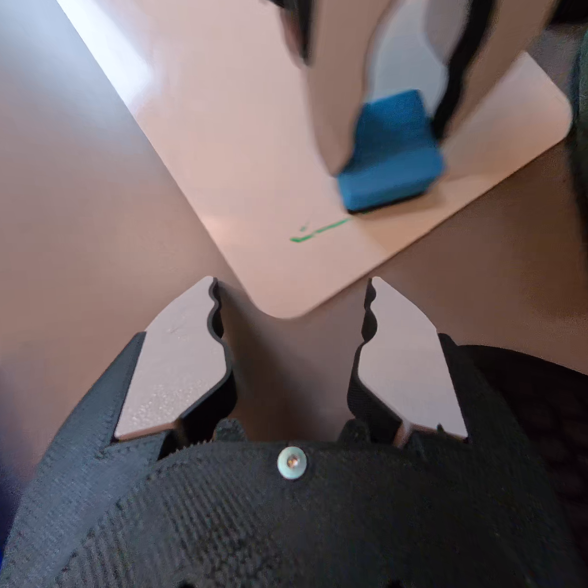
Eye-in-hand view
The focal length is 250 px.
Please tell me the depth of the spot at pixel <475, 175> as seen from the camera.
15.2 centimetres

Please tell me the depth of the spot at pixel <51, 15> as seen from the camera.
16.0 centimetres

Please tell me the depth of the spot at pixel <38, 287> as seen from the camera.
14.3 centimetres

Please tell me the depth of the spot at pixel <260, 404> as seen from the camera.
13.8 centimetres

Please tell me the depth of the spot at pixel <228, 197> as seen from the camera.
14.9 centimetres

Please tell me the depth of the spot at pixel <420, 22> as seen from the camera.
16.1 centimetres

